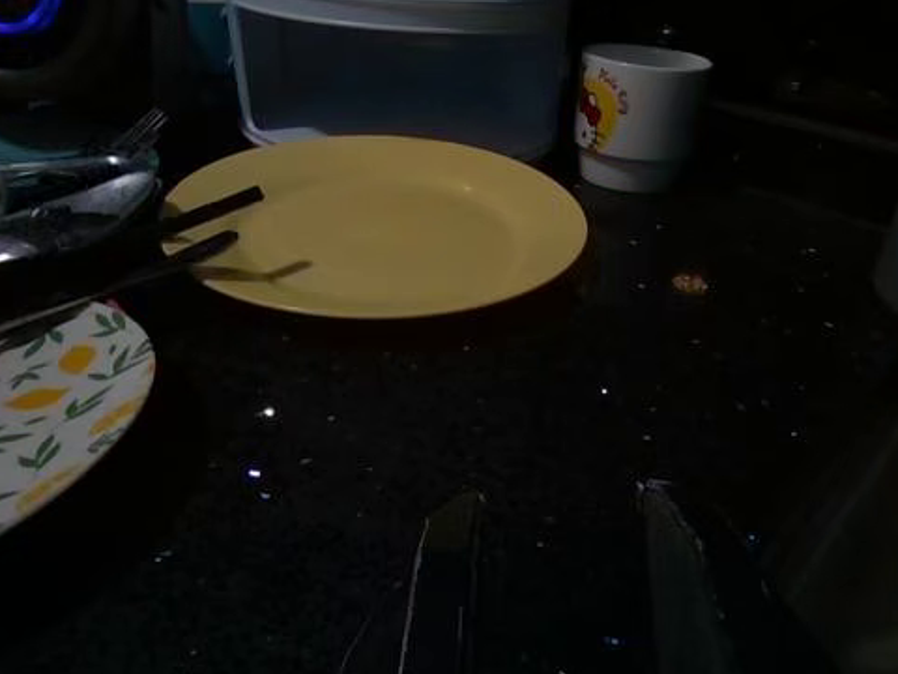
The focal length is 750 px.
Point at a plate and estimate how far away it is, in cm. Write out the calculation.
Position in the image: (371, 225)
Edge pixels: (204, 227), (586, 227)
Apparent size = 586 - 204 = 382 px
Real size ≈ 19.1 cm
Distance from the camera = focal length · real size / apparent size = 750 · 19.1 / 382 = 37.5 cm
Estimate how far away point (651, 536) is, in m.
0.101
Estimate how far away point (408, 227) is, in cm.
40.3
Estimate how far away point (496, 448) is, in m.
0.265
